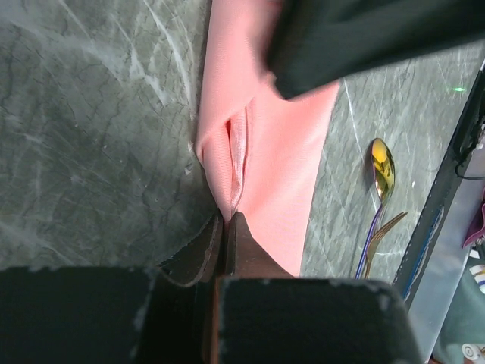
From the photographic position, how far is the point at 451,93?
35.5 cm

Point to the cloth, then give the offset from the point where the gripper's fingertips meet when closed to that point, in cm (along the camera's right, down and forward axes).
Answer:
(236, 155), offset (0.4, -3.1, -1.1)

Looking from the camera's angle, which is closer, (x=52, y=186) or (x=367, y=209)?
(x=52, y=186)

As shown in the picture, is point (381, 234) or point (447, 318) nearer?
point (381, 234)

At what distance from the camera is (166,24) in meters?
0.11

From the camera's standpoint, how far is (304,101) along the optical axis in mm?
162

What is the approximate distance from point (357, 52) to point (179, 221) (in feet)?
0.33

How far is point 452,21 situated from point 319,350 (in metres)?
0.11

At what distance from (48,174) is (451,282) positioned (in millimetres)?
787

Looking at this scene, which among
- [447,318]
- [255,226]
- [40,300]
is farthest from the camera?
[447,318]

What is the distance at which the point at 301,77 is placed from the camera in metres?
0.11

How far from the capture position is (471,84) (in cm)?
40.0

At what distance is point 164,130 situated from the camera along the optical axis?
122mm

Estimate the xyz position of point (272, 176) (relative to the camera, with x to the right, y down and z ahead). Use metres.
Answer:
(0.017, -0.004, 0.161)

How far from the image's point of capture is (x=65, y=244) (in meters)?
0.11

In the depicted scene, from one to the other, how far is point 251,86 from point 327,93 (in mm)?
53

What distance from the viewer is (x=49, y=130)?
0.315ft

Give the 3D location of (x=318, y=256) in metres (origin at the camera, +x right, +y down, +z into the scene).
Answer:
(0.061, 0.058, 0.235)
